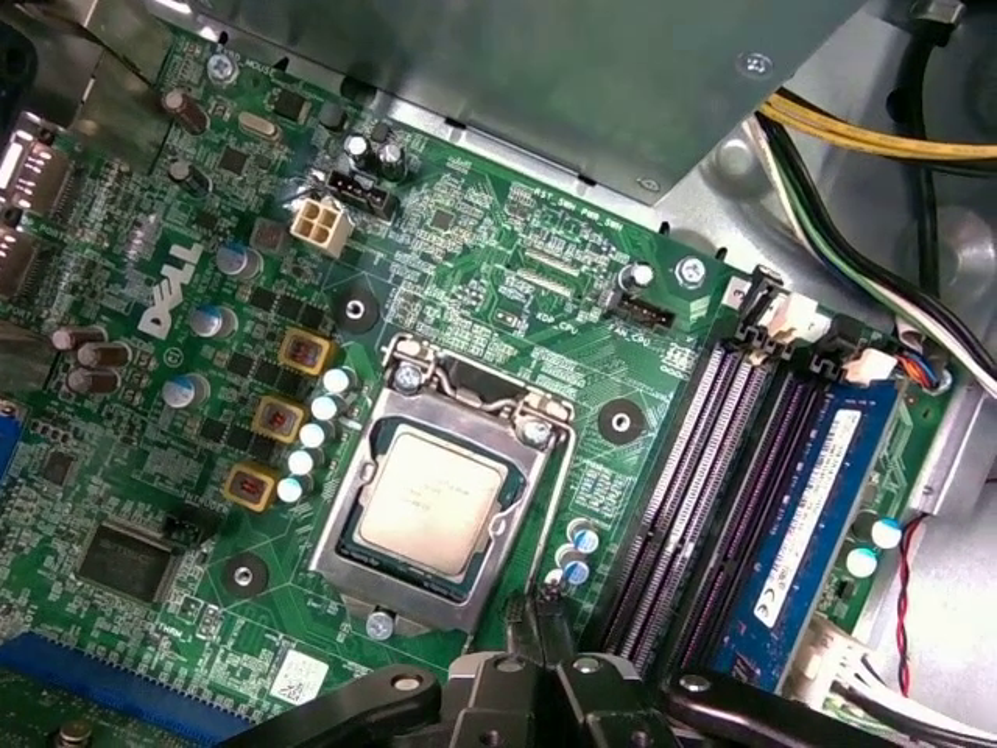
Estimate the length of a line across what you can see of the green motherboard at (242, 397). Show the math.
True size ≈ 16.9 cm
Opposite edges: (13, 299), (614, 558)
Apparent size = √((614 - 13)² + (558 - 299)²) = 654 px
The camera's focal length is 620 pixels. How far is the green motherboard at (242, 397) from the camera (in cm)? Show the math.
Distance from the camera = focal length × true size / apparent size = 620 × 16.9 / 654 = 16.0 cm
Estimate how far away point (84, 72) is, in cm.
12.9
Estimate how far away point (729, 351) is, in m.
0.157
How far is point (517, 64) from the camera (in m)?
0.126
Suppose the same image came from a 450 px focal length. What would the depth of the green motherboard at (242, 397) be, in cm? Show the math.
Distance from the camera = focal length × true size / apparent size = 450 × 16.9 / 654 = 11.6 cm
